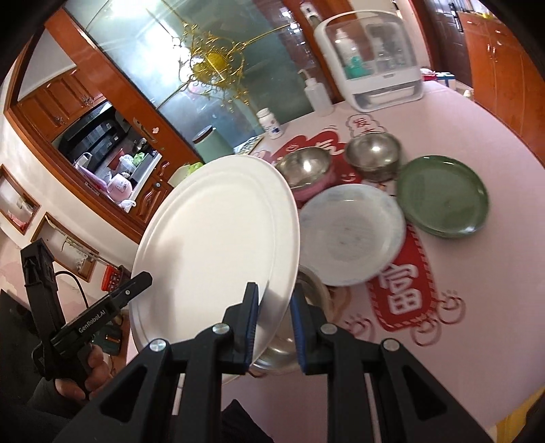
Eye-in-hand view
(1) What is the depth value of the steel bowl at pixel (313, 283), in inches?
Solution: 10.1
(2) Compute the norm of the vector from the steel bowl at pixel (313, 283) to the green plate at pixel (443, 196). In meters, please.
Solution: 0.257
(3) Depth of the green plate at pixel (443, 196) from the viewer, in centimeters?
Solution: 25.1
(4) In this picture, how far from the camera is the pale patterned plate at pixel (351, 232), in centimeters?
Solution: 31.4
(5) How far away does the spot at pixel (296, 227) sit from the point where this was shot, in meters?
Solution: 0.128
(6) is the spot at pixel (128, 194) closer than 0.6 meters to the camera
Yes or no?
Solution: no
